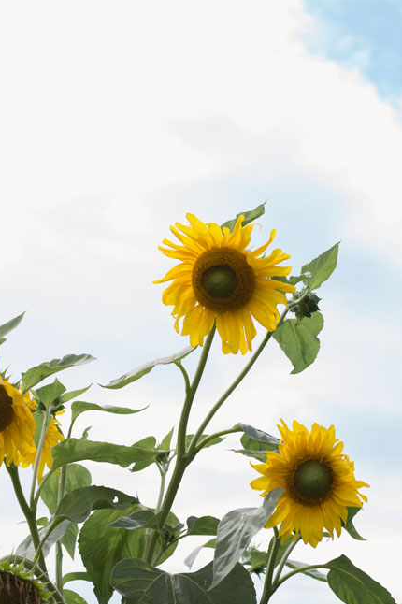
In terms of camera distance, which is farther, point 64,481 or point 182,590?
point 64,481

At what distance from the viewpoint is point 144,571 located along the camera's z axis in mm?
990

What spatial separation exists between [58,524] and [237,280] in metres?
0.38

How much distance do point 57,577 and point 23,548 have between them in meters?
0.08

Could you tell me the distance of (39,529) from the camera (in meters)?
1.30

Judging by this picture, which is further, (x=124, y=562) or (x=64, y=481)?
(x=64, y=481)

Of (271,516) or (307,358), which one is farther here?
(307,358)

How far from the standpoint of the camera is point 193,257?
1.15m

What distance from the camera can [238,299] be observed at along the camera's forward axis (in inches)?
44.6

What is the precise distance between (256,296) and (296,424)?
18 cm

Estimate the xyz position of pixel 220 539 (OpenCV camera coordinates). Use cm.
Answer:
(2, 25, 93)

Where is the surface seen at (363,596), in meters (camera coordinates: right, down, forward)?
(0.20, 0.36, 1.08)

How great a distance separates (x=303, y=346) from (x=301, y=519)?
0.29m

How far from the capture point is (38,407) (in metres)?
1.28

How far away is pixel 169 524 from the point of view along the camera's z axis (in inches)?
50.3

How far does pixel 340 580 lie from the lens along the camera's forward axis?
1.10m

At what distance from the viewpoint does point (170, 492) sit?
3.59 ft

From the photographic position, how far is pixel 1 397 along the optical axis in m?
1.12

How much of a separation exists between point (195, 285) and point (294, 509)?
305 mm

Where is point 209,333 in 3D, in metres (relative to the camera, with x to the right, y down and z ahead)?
(0.01, 0.04, 1.15)

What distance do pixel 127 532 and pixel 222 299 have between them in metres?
0.35
